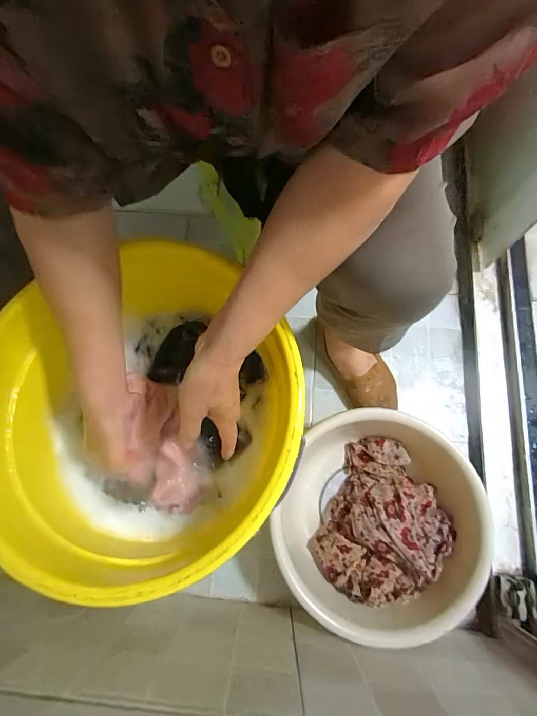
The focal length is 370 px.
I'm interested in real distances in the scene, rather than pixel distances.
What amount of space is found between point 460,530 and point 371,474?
0.149 meters

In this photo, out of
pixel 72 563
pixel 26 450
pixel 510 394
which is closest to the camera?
pixel 72 563

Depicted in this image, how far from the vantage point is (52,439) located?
491mm

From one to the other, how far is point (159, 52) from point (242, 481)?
17.02 inches

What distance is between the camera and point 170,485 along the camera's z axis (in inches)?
18.57

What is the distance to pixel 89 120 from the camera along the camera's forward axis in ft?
0.798

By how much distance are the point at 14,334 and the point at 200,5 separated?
14.57 inches

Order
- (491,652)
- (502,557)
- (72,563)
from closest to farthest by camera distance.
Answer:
(72,563), (491,652), (502,557)

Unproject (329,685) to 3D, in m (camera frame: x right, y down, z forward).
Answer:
(0.066, 0.356, 0.399)

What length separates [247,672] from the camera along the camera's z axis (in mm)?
409

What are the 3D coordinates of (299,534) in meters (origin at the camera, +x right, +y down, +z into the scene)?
(0.052, 0.302, 0.627)

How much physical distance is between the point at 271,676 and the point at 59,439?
0.386m

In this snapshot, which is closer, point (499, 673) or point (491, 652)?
point (499, 673)

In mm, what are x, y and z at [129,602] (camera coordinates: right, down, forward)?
(-125, 220, 330)

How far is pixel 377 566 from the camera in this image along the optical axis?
1.826ft

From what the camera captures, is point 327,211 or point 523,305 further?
point 523,305

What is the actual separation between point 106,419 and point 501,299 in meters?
0.721

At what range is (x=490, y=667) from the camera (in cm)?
47.1

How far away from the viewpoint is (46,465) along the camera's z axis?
473 millimetres

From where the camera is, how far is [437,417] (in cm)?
68.8

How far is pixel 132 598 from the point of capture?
0.329 metres

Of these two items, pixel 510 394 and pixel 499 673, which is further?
pixel 510 394

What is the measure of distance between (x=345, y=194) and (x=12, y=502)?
1.442 feet
